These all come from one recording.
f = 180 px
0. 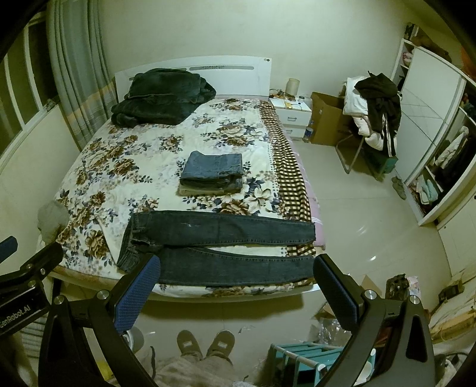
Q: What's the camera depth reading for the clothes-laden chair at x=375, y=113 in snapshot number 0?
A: 1220 mm
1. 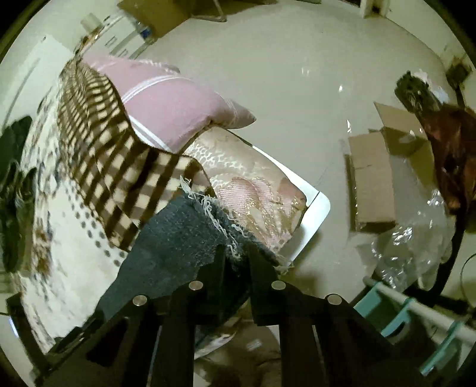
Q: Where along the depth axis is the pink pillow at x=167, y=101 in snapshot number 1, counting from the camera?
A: 224 mm
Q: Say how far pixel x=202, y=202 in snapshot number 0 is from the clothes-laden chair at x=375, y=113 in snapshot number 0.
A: 1741 mm
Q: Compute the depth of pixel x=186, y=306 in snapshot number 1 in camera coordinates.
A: 58 mm
